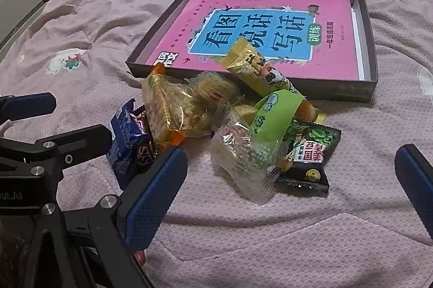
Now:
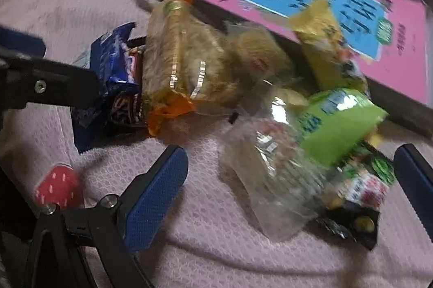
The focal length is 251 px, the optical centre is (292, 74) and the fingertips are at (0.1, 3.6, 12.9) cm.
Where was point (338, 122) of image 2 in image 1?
[274, 114]
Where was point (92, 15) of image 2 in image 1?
[101, 103]
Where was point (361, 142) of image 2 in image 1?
[301, 122]
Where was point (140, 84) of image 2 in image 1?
[150, 134]
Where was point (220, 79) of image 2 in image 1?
[194, 114]
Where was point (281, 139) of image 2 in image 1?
[236, 135]
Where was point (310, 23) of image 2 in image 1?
[237, 58]
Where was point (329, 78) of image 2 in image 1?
[262, 88]
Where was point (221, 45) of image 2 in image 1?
[189, 93]
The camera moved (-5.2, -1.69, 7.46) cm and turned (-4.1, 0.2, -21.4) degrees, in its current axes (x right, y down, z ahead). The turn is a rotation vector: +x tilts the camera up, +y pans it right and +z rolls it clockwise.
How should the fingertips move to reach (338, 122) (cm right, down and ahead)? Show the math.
Match in image 1: (274, 114)
Lens distortion: small
Corrected for the turn = (274, 114) rotated by (4.1, -0.2, 21.4) degrees = (263, 87)
Parallax in x = 263 - 338 = -75 px
Pixels from centre = 263 - 292 = -29 px
Depth = (focal length · move right - pixels from centre · move ahead) / parallax = (251 · (-5.2) - (-29) · 7.46) / (-75) = (-1305.2 - (-216.34)) / (-75) = -1088.86 / (-75) = 14.5 cm
Right of the camera = (x - centre x) · depth / focal length = (338 - 292) · 14.5 / 251 = 2.7 cm
Down from the camera = (y - centre y) · depth / focal length = (122 - 74) · 14.5 / 251 = 2.8 cm
From the fingertips = (right, down, depth) - fingertips = (2.7, 2.8, 14.5) - (0.1, 3.6, 12.9) = (2.6, -0.8, 1.6) cm
Would closing now pinch that exact spot? no
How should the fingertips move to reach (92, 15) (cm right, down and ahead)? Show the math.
Match in image 1: (101, 103)
Lens distortion: too large to triangulate
Depth ≈ 16.8 cm
Right of the camera ≈ -18.0 cm
Down from the camera ≈ -5.4 cm
From the fingertips = (right, down, depth) - fingertips = (-18.0, -5.4, 16.8) - (0.1, 3.6, 12.9) = (-18.1, -9.0, 3.9) cm
Would closing now pinch that exact spot? no
